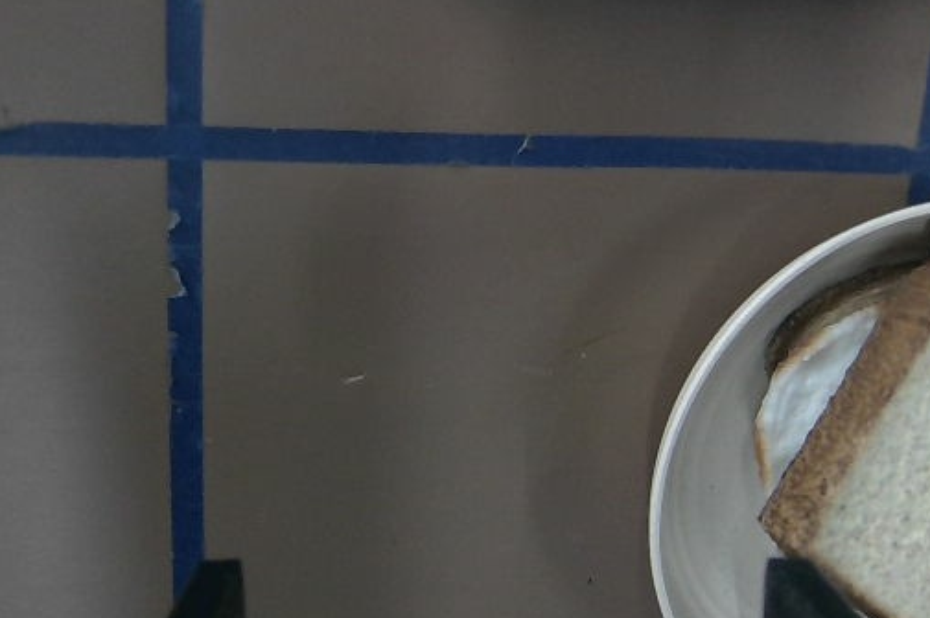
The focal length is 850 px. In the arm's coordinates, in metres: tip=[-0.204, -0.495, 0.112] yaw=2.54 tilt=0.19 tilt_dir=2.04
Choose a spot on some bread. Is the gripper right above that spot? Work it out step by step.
Bread: at (894, 497)
Where the gripper would land: (409, 384)
Error right in the image: about 0.137 m
Error up in the image: about -0.031 m
Image right, in the arm's axes = (cos(yaw), sin(yaw)) = (cos(2.54), sin(2.54)) = (-0.824, 0.566)
Image up, in the arm's axes = (-sin(yaw), cos(yaw)) = (-0.566, -0.824)
Move = error right * image right + error up * image up = 0.137 * (-0.824, 0.566) + (-0.031) * (-0.566, -0.824) = (-0.095, 0.103) m
Target = tip + move = (-0.204, -0.495) + (-0.095, 0.103) = (-0.299, -0.392) m
Distance to move = sqrt((-0.095)^2 + 0.103^2) = 0.140 m
Lined up (within 0.02 m)? 0.140 >= 0.02, so no
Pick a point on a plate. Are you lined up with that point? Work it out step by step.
Plate: at (709, 547)
Where the gripper would land: (409, 384)
Error right in the image: about 0.101 m
Error up in the image: about -0.064 m
Image right, in the arm's axes = (cos(yaw), sin(yaw)) = (cos(2.54), sin(2.54)) = (-0.824, 0.566)
Image up, in the arm's axes = (-sin(yaw), cos(yaw)) = (-0.566, -0.824)
Move = error right * image right + error up * image up = 0.101 * (-0.824, 0.566) + (-0.064) * (-0.566, -0.824) = (-0.047, 0.110) m
Target = tip + move = (-0.204, -0.495) + (-0.047, 0.110) = (-0.251, -0.385) m
Distance to move = sqrt((-0.047)^2 + 0.110^2) = 0.120 m
Lined up (within 0.02 m)? 0.120 >= 0.02, so no
